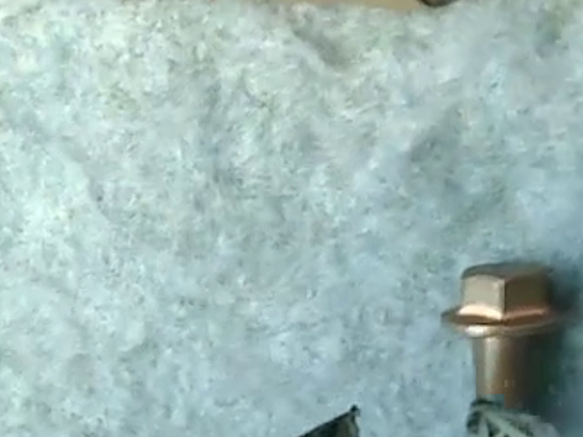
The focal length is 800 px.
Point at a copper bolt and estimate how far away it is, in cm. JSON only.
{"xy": [507, 309], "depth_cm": 12.8}
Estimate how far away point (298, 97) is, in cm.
14.7
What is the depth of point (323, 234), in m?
0.150
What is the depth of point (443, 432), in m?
0.149
